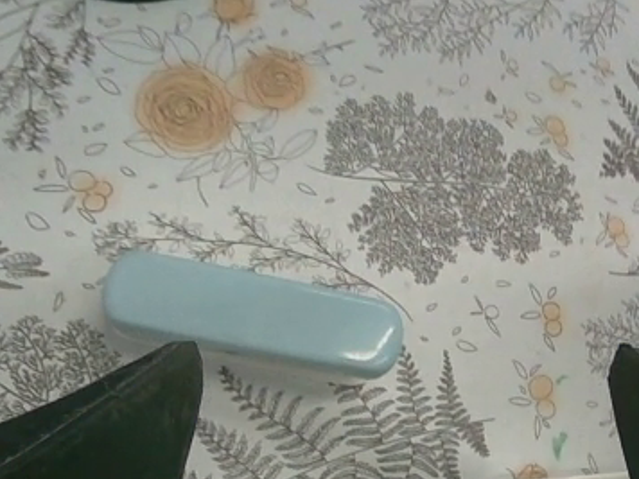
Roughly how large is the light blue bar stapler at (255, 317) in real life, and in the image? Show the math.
Real size ≈ 10.2 cm
Edge pixels: (105, 285), (400, 348)
Size in the image = √((400 - 105)² + (348 - 285)²) = 302 px
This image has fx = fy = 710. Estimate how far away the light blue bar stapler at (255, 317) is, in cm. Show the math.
Depth = focal length × real size / size in the image = 710 × 10.2 / 302 = 24.0 cm
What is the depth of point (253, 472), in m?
0.273
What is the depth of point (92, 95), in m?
0.281
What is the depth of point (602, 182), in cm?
36.0
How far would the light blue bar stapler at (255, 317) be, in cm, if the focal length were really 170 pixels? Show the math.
Depth = focal length × real size / size in the image = 170 × 10.2 / 302 = 5.7 cm
